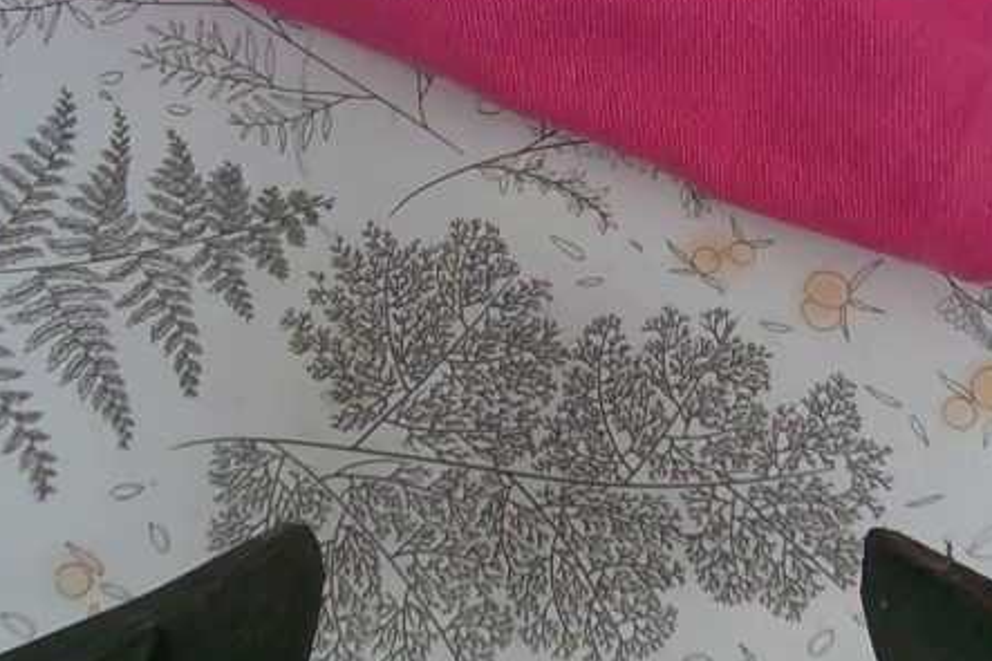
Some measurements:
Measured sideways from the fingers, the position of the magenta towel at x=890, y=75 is 65 millimetres right.
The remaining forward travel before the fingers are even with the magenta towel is 101 millimetres.
